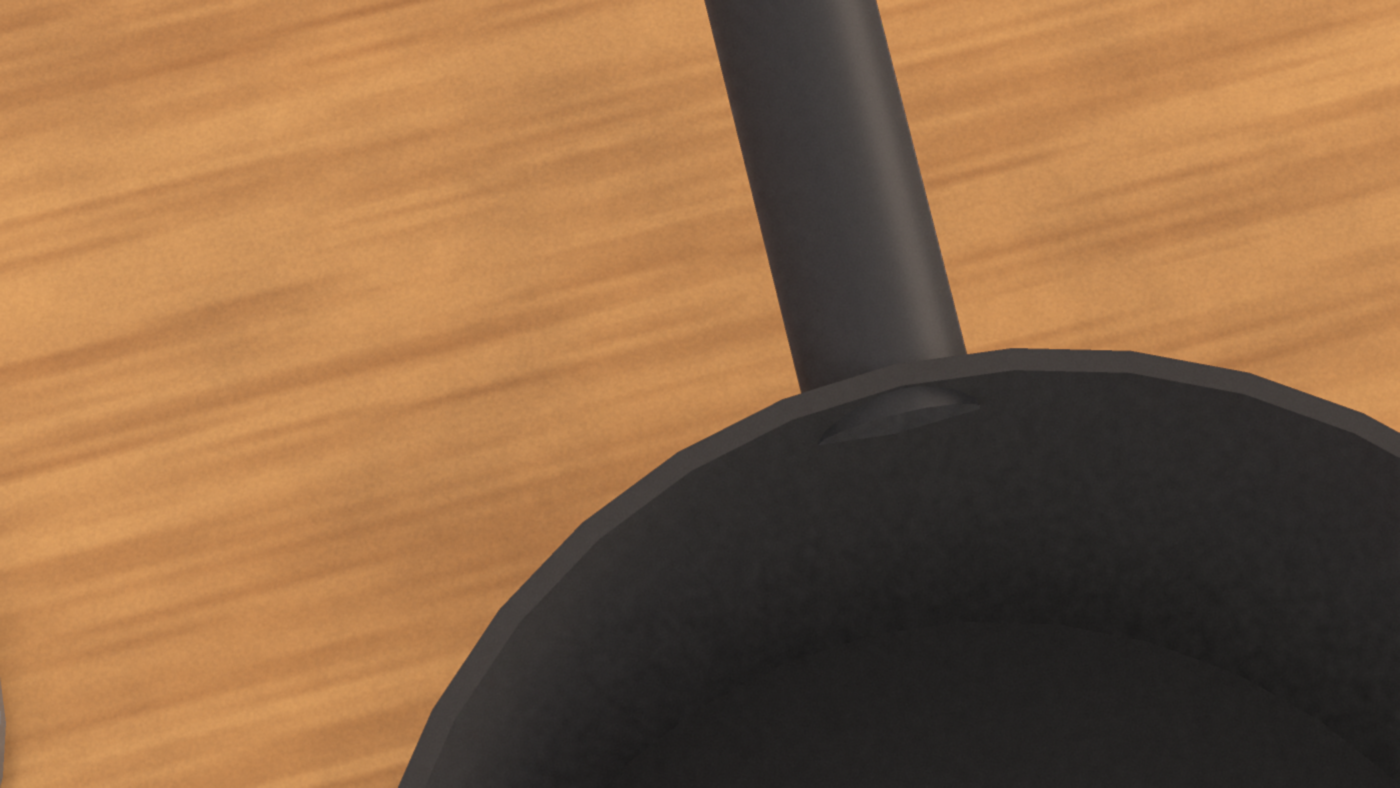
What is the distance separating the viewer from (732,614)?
0.468 metres

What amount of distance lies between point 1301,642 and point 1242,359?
2.41 inches

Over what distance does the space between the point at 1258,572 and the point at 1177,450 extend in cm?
3.5

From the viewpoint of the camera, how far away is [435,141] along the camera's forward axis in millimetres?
536

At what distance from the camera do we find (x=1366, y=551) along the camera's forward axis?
0.440 metres

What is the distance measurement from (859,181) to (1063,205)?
115 millimetres

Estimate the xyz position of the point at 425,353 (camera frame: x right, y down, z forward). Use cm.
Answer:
(-4.3, -0.6, 52.2)

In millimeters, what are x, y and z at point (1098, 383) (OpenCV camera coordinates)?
(50, -1, 421)

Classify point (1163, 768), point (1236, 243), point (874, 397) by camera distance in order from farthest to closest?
point (1236, 243) → point (1163, 768) → point (874, 397)

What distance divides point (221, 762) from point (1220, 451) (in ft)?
0.522

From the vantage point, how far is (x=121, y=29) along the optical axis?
54.4cm

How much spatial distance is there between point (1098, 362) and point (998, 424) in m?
0.020

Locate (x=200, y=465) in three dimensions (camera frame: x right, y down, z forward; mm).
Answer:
(-77, 11, 515)

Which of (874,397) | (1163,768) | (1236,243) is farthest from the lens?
(1236,243)

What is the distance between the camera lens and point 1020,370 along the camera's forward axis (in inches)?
16.46

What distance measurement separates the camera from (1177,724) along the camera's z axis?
0.495 metres

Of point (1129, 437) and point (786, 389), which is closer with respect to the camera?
point (1129, 437)

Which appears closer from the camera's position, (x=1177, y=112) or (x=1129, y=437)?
(x=1129, y=437)

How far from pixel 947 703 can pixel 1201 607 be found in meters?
0.041

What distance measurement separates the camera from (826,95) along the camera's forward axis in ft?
1.396

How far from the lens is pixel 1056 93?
0.539 m

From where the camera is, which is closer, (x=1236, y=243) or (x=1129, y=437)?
(x=1129, y=437)

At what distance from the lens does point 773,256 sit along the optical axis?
43.0 cm
